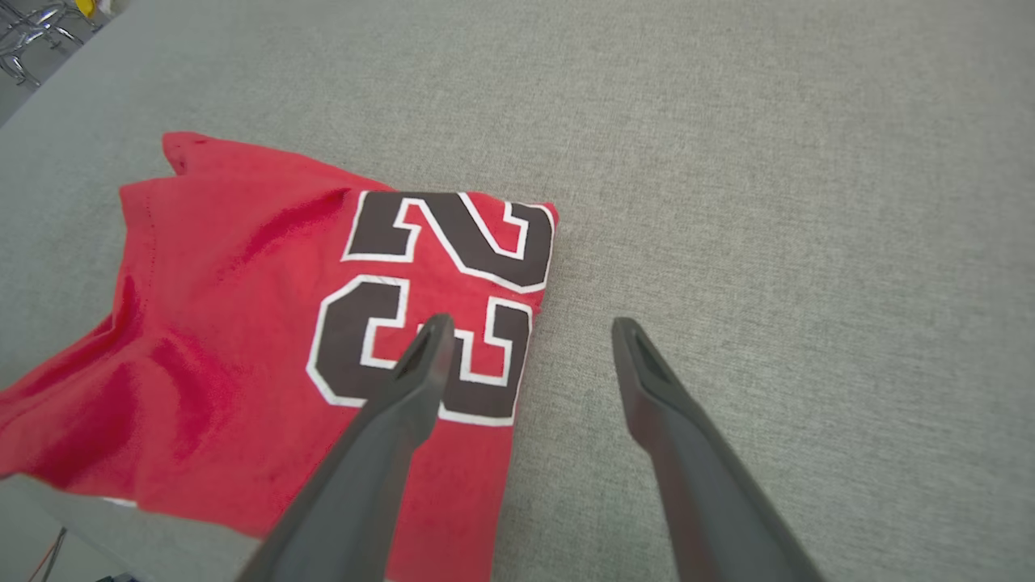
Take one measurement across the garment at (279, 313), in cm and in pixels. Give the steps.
Real span: about 15.9 cm
Endpoints: (236, 530), (310, 158)
Apparent span = sqrt((310 - 236)^2 + (530 - 158)^2) = 379 px
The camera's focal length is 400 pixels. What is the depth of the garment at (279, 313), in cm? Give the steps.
Distance = focal length * real span / apparent span = 400 * 15.9 / 379 = 16.8 cm
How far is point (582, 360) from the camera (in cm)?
16.4
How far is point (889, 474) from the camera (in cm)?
13.3
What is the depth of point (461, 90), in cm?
23.6
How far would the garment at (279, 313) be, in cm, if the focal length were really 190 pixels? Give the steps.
Distance = focal length * real span / apparent span = 190 * 15.9 / 379 = 8.0 cm
